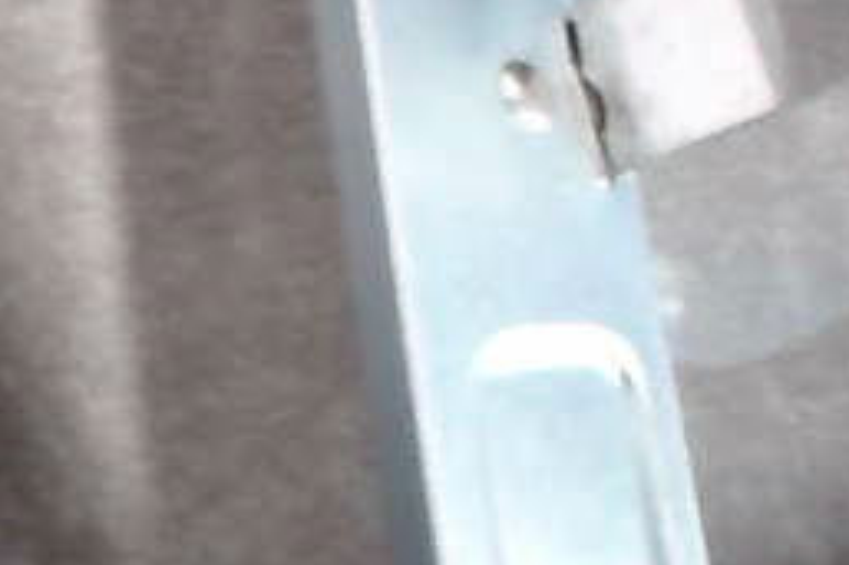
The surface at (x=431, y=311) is 4.7 centimetres above the floor.
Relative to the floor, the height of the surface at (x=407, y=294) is 4.7 centimetres.
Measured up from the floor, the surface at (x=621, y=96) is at 4.8 centimetres.
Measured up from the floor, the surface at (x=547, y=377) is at 4.8 centimetres.
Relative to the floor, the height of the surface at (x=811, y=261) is 1.8 centimetres.
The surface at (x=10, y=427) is 0.0 centimetres above the floor.
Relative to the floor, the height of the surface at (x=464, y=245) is 4.7 centimetres.
